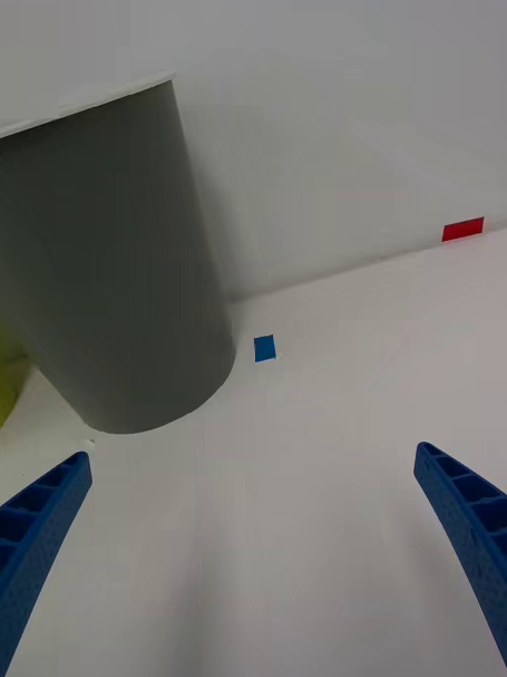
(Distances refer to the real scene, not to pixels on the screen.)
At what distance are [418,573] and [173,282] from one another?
0.228 metres

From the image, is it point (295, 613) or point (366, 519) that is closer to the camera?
point (295, 613)

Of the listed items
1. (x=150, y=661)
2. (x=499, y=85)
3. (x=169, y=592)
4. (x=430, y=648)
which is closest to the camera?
(x=430, y=648)

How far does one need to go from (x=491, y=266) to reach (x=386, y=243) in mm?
108

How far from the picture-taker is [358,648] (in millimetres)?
198

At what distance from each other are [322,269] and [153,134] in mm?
268

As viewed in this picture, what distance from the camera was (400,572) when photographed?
219 mm

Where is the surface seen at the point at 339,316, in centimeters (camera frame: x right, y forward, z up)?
(8.2, 42.1, 2.1)

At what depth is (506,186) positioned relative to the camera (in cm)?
45.5

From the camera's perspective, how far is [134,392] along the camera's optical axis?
13.13 inches

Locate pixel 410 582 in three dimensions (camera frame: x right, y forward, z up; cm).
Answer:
(7.7, 21.4, -12.0)

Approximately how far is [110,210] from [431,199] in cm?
34.3

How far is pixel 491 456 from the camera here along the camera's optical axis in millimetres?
258

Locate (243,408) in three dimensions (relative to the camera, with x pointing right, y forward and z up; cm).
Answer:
(-0.8, 34.8, -5.6)

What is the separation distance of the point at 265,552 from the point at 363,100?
0.380 metres

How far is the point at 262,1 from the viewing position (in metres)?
0.343

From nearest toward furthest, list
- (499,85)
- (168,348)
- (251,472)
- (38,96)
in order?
(251,472)
(168,348)
(38,96)
(499,85)

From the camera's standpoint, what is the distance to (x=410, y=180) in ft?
1.447

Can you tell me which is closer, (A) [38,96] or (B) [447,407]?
(B) [447,407]

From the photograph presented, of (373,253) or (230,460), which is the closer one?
(230,460)

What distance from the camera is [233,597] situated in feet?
0.756

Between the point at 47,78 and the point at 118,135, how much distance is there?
18.1 cm

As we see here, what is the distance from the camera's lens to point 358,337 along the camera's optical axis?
385 millimetres
